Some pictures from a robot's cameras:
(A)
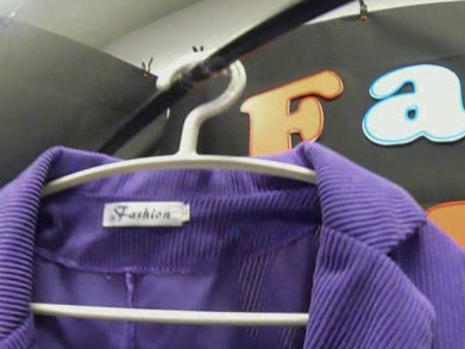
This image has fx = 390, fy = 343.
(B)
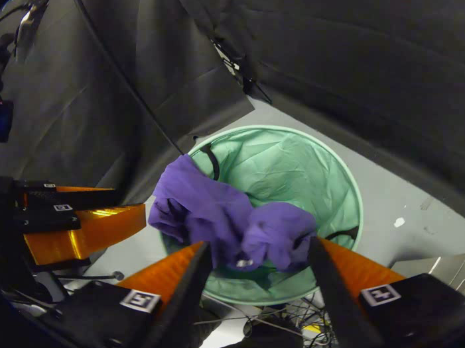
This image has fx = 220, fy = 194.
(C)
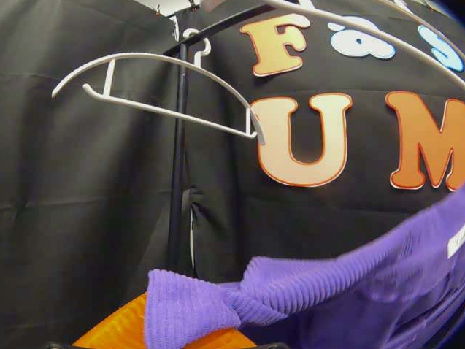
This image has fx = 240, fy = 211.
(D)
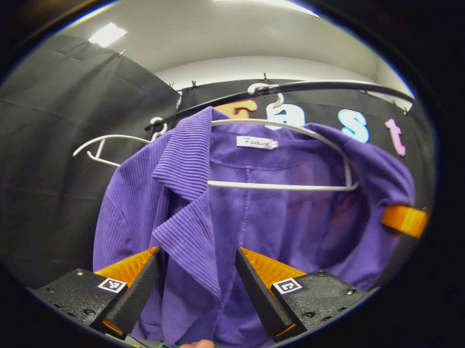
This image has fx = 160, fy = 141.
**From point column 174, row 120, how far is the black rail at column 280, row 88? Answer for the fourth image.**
28.2 cm

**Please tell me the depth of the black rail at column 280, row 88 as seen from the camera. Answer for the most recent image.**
21.0 cm

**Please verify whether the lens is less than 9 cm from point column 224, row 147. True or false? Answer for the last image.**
false

